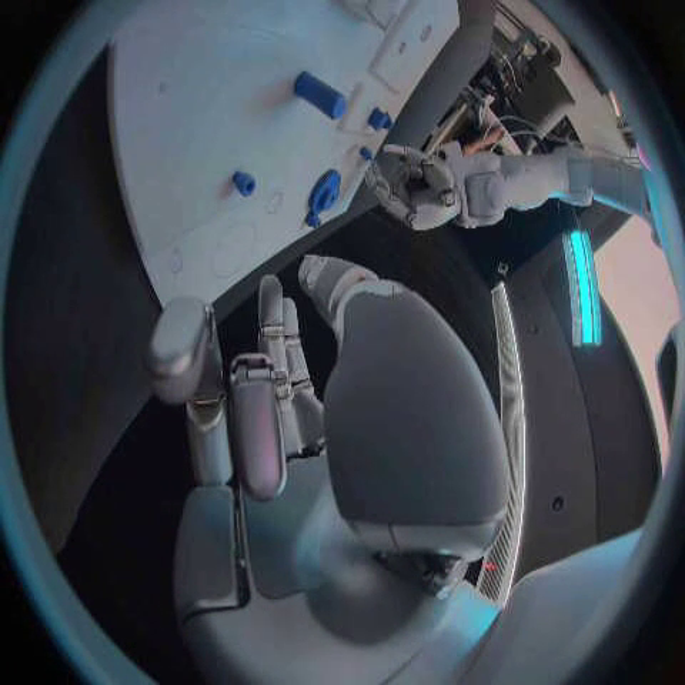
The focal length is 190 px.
Depth order question: does the surface at column 176, row 249 come after the disc located at column 324, row 197 going away from the camera? Answer yes or no.
no
Looking at this photo, what's the depth of the surface at column 259, row 173?
13.3 centimeters
What's the depth of the surface at column 336, row 186 in this frame?
24.8 centimeters
What's the depth to the surface at column 324, row 191?
24.2 centimeters
How far back from the lens is the surface at column 257, row 234?
20.0 centimeters
What is the distance between the surface at column 307, row 220 and the disc located at column 324, row 197, measured point to point?
4.1 centimeters
From where this photo was taken, how far away is the surface at column 263, row 169?
13.4 centimeters
